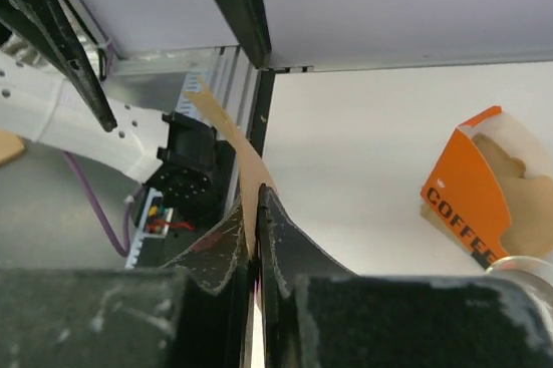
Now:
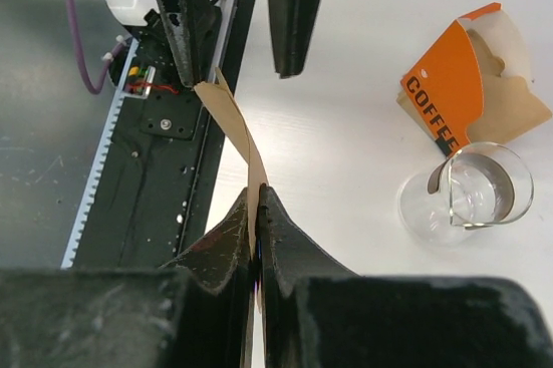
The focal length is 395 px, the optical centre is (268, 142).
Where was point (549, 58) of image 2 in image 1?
out of view
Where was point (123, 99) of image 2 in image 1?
[143, 240]
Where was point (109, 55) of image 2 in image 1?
[131, 198]
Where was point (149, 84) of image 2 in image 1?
[167, 223]
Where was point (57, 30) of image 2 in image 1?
[86, 179]
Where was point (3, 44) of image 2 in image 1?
[38, 197]
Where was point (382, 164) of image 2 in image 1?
hidden
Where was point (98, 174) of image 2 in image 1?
hidden
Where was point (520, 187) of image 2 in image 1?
out of view
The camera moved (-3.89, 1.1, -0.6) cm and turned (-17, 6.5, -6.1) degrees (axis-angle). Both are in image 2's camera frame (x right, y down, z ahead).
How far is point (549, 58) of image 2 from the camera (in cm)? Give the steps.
Match in image 1: out of view, so can't triangulate
Depth ≈ 51.3 cm
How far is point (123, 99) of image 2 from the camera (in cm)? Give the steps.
Match in image 1: (143, 240)
Lens distortion: small
Corrected for the turn = (143, 240) rotated by (17, -6.5, 6.1) degrees = (91, 106)
Disparity in x = 91 - 123 = -32 px
Pixels from centre = 91 - 268 = -177 px
Depth = (focal length · move right - pixels from centre · move ahead) / disparity = (395 · (-3.89) - (-177) · (-0.6)) / (-32) = (-1536.55 - 106.2) / (-32) = -1642.75 / (-32) = 51.3 cm
